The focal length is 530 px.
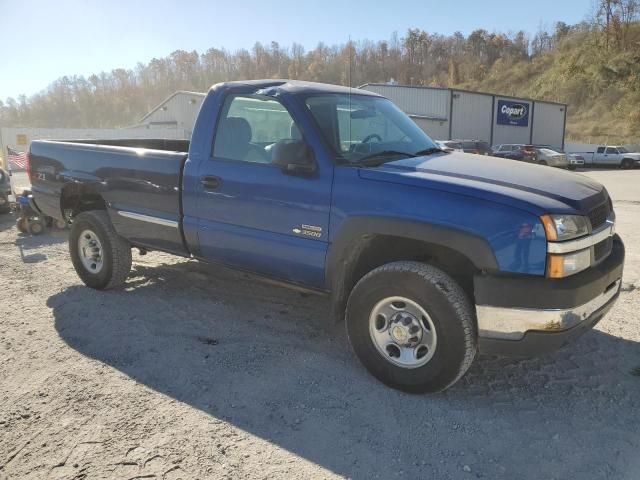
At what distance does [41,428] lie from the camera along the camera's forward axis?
9.73 feet

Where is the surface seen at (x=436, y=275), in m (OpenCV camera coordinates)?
(0.69, 0.21, 3.12)

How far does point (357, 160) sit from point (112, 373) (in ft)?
7.29

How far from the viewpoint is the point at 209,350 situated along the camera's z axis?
12.9 feet

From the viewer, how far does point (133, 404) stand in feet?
10.5

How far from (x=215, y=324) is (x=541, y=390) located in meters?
2.55

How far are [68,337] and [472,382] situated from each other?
3118mm

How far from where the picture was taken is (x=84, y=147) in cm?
514

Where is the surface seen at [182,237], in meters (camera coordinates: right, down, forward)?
(-1.15, -0.02, 4.39)

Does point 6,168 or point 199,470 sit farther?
point 6,168

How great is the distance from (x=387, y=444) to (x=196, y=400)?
121 cm

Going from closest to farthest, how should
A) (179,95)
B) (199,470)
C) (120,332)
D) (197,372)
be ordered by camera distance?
(199,470) < (197,372) < (120,332) < (179,95)

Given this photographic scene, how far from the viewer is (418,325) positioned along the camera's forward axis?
3225mm

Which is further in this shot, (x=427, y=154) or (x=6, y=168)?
(x=6, y=168)

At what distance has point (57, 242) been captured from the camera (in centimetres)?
765

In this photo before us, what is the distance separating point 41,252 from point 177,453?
17.5 feet

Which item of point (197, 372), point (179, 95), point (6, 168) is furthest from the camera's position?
point (179, 95)

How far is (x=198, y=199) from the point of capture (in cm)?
415

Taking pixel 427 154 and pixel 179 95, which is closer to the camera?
pixel 427 154

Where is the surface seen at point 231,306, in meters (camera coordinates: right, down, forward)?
(-0.82, 0.62, 4.88)

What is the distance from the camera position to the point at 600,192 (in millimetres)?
3490

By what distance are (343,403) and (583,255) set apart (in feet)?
5.41

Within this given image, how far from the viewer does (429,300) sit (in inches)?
121
